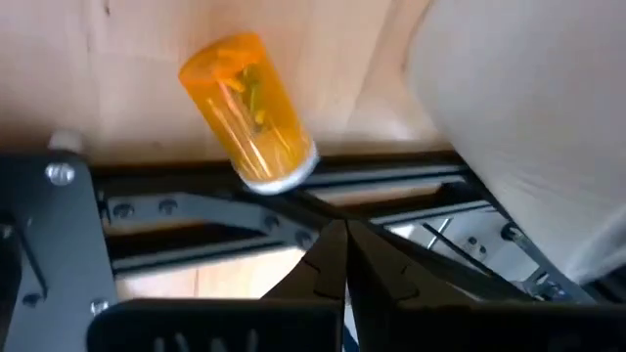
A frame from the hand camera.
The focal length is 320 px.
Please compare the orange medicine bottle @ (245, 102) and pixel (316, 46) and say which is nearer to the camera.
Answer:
The orange medicine bottle @ (245, 102)
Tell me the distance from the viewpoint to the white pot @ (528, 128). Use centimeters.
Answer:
15.0 centimeters
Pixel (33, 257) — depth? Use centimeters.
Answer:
15.1 centimeters
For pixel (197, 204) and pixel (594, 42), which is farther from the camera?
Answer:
Pixel (197, 204)
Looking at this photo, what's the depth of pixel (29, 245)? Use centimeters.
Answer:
14.7 centimeters
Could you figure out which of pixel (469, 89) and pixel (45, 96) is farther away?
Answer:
Pixel (469, 89)
